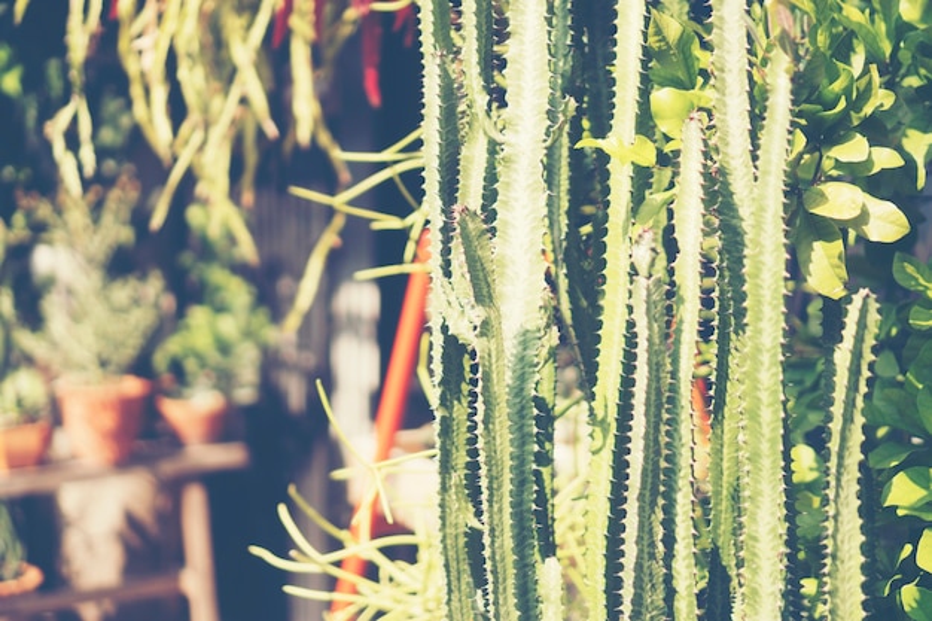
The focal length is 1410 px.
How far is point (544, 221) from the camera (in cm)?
135.8
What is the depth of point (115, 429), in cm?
241.4
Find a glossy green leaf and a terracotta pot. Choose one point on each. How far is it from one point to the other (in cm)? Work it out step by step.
Glossy green leaf: pixel (822, 255), depth ≈ 131.8 cm
Terracotta pot: pixel (103, 417), depth ≈ 240.9 cm
Gap across the image ≈ 98.2 cm
Depth gap = 240.9 − 131.8 = 109.1 cm
Distance = √(gap across the image² + depth gap²) = √(98.2² + 109.1²) = 146.8 cm
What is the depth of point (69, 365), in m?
2.507
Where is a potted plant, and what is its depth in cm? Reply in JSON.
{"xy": [94, 319], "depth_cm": 248.5}
